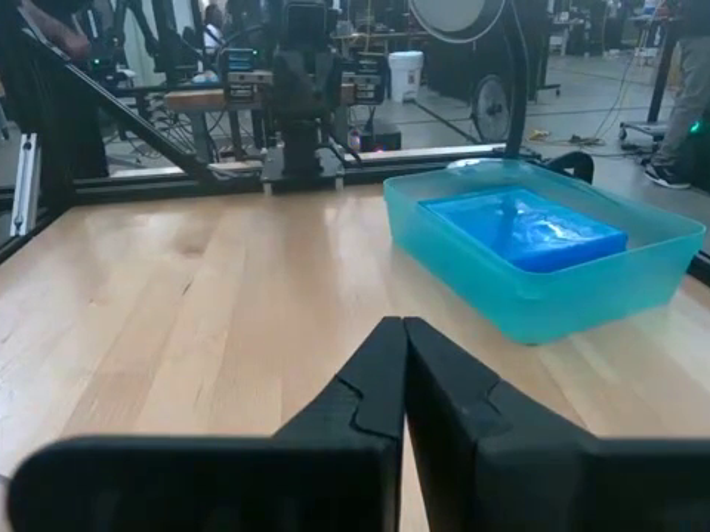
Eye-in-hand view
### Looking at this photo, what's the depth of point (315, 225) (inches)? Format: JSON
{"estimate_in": 23.6}

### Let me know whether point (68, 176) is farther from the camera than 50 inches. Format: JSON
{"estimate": false}

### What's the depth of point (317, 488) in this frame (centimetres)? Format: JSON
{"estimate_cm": 3.5}

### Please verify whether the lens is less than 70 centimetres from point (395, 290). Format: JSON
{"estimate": true}

